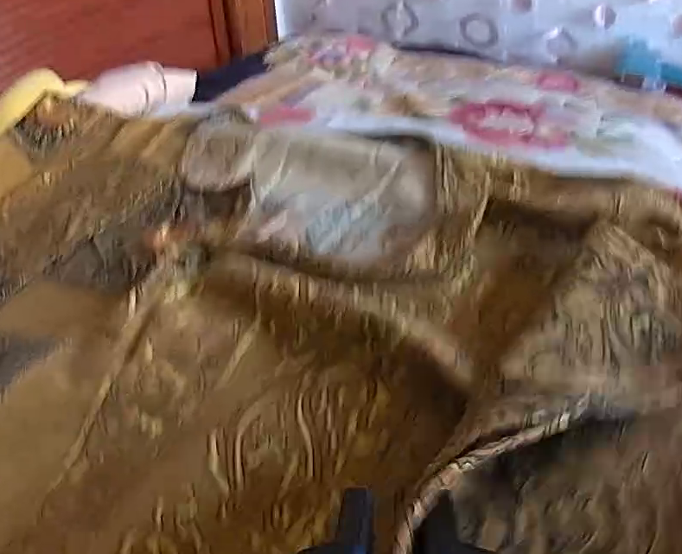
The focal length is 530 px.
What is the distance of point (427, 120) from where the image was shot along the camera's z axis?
939 millimetres

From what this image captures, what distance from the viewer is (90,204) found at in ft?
0.871

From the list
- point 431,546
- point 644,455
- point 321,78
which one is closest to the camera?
point 431,546

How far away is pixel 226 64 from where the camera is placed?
120.2 cm

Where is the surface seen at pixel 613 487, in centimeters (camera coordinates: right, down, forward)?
(6.3, 4.7, 10.4)

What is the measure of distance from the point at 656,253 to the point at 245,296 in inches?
5.98

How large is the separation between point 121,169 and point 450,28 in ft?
6.063

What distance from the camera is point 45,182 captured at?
0.982ft

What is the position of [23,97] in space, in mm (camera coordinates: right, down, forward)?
(-396, -240, 556)

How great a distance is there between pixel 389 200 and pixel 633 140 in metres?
0.865

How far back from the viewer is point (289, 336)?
0.171 meters

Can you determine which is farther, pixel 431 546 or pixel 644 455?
pixel 644 455

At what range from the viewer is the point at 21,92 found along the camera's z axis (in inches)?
21.85

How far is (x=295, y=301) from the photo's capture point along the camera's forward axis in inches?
6.98

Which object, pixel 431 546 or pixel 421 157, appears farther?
pixel 421 157

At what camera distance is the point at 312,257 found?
197 mm

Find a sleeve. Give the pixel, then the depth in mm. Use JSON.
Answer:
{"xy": [615, 339], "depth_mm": 134}

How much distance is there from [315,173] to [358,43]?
1.194 meters

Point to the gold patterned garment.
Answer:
(157, 391)
